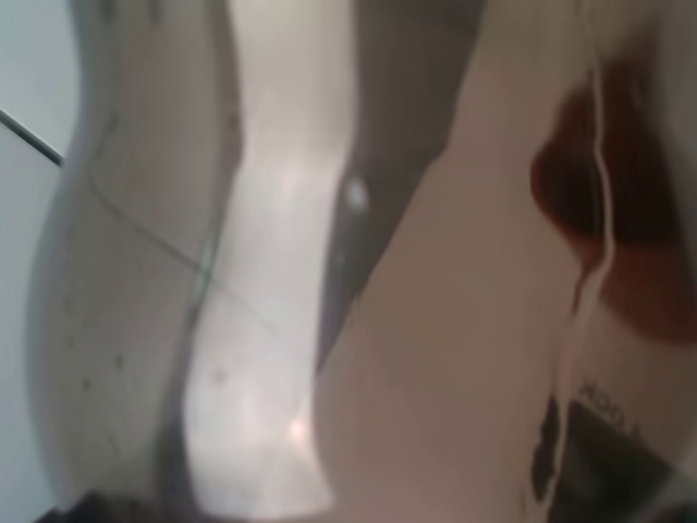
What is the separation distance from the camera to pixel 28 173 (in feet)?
1.264

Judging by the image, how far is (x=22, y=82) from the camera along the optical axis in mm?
373
